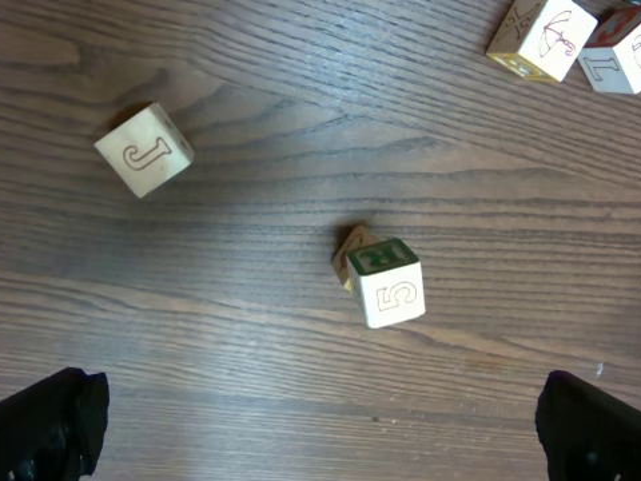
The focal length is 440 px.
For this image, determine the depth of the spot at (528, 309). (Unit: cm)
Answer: 31.1 centimetres
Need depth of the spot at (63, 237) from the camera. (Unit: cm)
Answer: 22.6 centimetres
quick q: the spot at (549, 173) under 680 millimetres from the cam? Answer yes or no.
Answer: yes
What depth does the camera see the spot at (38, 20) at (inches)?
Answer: 7.4 inches
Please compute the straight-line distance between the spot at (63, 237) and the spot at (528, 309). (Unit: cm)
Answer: 30.1 centimetres
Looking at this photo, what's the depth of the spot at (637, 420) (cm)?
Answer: 7.0 centimetres
